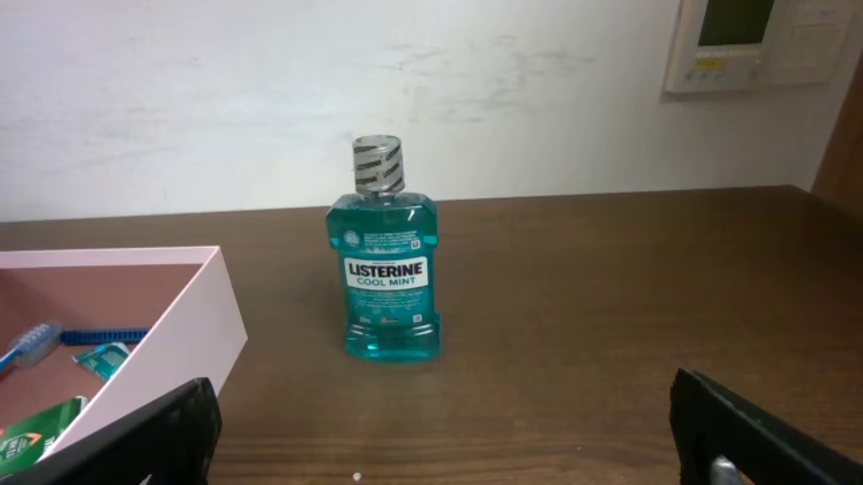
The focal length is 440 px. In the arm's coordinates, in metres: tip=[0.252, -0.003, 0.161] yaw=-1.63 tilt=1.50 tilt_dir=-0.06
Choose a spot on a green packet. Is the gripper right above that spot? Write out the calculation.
Green packet: at (39, 425)
Going straight down, the gripper lands: below the picture
Gap right in the picture ~ -0.237 m
Gap up in the picture ~ 0.109 m
Picture right, in the arm's axes = (cos(yaw), sin(yaw)) = (cos(-1.63), sin(-1.63)) = (-0.059, -0.998)
Picture up, in the arm's axes = (-sin(yaw), cos(yaw)) = (0.998, -0.059)
Move = gap right * picture right + gap up * picture up = -0.237 * (-0.059, -0.998) + 0.109 * (0.998, -0.059) = (0.123, 0.230) m
Goal = tip + move = (0.252, -0.003) + (0.123, 0.230) = (0.375, 0.227) m
Distance to move = sqrt(0.123**2 + 0.230**2) = 0.261 m
Lined up (within 0.02 m)? 0.261 >= 0.02, so no
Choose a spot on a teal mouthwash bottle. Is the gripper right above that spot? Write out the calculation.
Teal mouthwash bottle: at (389, 263)
Going straight down, the gripper lands: below the picture
Gap right in the picture ~ -0.031 m
Gap up in the picture ~ 0.201 m
Picture right, in the arm's axes = (cos(yaw), sin(yaw)) = (cos(-1.63), sin(-1.63)) = (-0.059, -0.998)
Picture up, in the arm's axes = (-sin(yaw), cos(yaw)) = (0.998, -0.059)
Move = gap right * picture right + gap up * picture up = -0.031 * (-0.059, -0.998) + 0.201 * (0.998, -0.059) = (0.202, 0.019) m
Goal = tip + move = (0.252, -0.003) + (0.202, 0.019) = (0.454, 0.016) m
Distance to move = sqrt(0.202**2 + 0.019**2) = 0.203 m
Lined up (within 0.02 m)? 0.203 >= 0.02, so no
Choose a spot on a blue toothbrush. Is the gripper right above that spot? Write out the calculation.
Blue toothbrush: at (33, 342)
Going straight down, the gripper lands: below the picture
Gap right in the picture ~ -0.321 m
Gap up in the picture ~ 0.198 m
Picture right, in the arm's axes = (cos(yaw), sin(yaw)) = (cos(-1.63), sin(-1.63)) = (-0.059, -0.998)
Picture up, in the arm's axes = (-sin(yaw), cos(yaw)) = (0.998, -0.059)
Move = gap right * picture right + gap up * picture up = -0.321 * (-0.059, -0.998) + 0.198 * (0.998, -0.059) = (0.217, 0.309) m
Goal = tip + move = (0.252, -0.003) + (0.217, 0.309) = (0.469, 0.306) m
Distance to move = sqrt(0.217**2 + 0.309**2) = 0.378 m
Lined up (within 0.02 m)? 0.378 >= 0.02, so no
